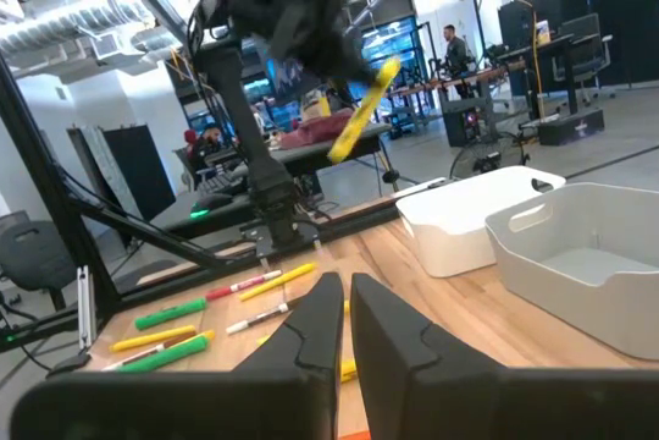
would 20 centimetres of forward travel leave the gripper short of the grey bin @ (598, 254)
a) No
b) Yes
b) Yes
Measure the sideways offset of the grey bin from the jaws.
a) left: 31.0 centimetres
b) right: 31.0 centimetres
b) right: 31.0 centimetres
